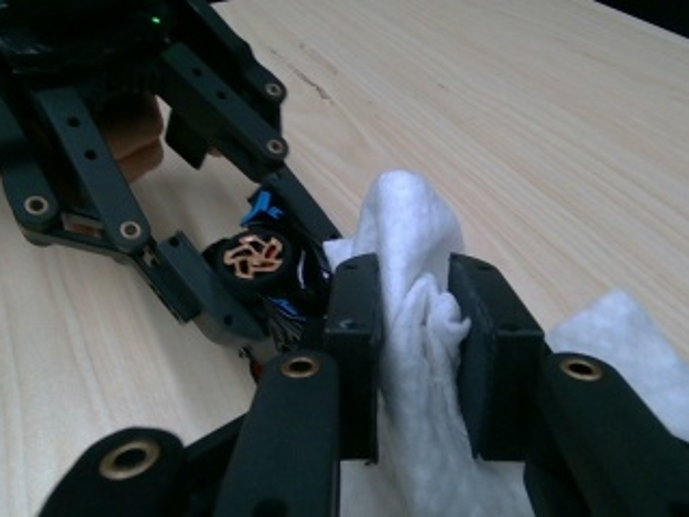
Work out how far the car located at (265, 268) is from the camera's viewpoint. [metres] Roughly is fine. I'd estimate 0.13 m.
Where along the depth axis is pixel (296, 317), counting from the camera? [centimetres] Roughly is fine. I'd estimate 13 cm.
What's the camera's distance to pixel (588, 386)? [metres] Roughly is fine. Somewhere near 0.06 m.
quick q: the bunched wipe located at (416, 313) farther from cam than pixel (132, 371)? No
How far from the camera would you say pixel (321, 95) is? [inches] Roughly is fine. Looks like 13 in.
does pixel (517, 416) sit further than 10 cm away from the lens No
